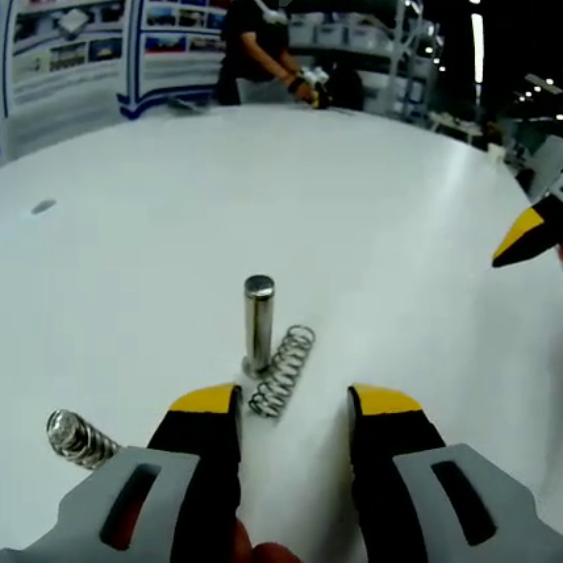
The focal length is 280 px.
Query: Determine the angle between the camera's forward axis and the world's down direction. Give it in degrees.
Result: 49
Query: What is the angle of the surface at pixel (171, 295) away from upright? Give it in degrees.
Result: 90
